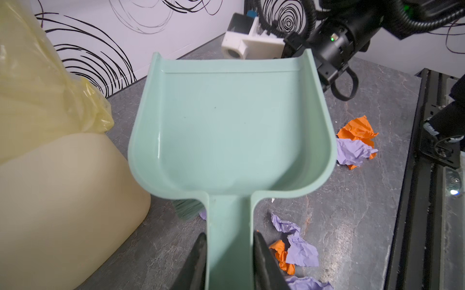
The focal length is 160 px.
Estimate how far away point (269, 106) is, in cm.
14.5
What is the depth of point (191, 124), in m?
0.141
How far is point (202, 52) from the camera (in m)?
0.621
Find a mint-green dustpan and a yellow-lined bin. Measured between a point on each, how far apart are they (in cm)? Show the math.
Mint-green dustpan: pixel (231, 125), depth ≈ 14.0 cm
Yellow-lined bin: pixel (63, 201), depth ≈ 14.7 cm
Difference in the image plane ≈ 16.5 cm
Depth difference = 14.7 - 14.0 = 0.7 cm
Distance = √(difference in the image plane² + depth difference²) = √(16.5² + 0.7²) = 16.5 cm
